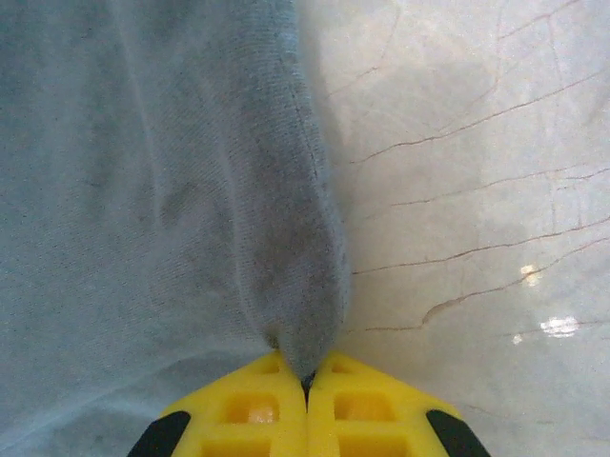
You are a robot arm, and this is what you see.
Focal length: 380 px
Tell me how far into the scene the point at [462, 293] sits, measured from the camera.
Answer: About 8.5cm
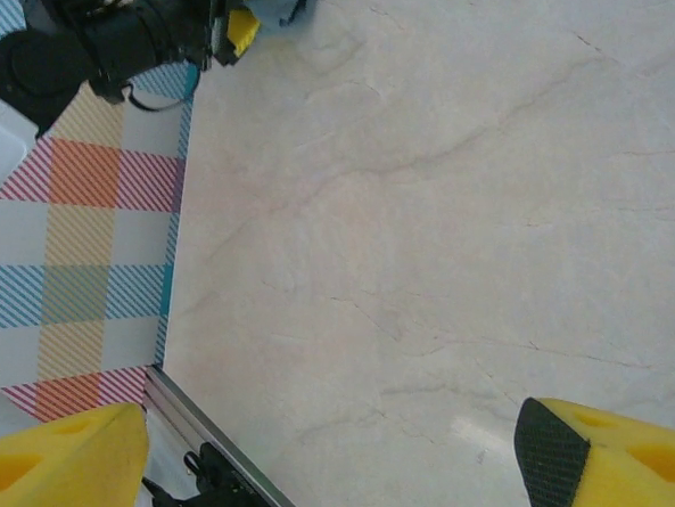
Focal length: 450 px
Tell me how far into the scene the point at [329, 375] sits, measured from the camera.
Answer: About 42.5cm
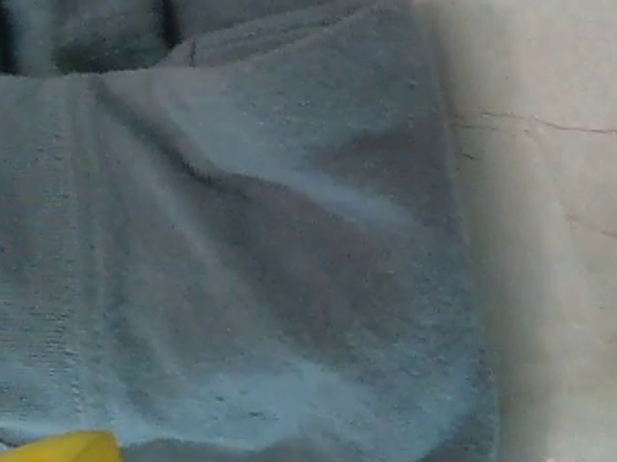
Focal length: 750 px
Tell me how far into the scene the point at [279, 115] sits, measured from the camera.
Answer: About 13.2cm
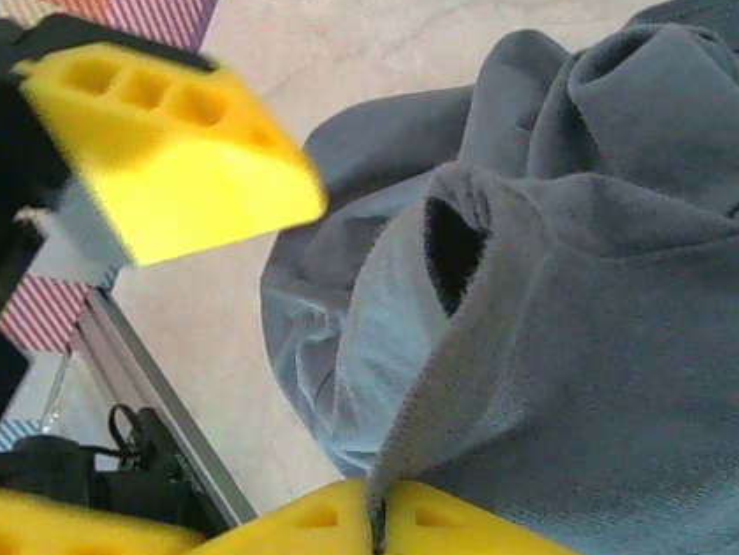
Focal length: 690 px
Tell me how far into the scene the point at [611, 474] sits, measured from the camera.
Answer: About 12.4cm
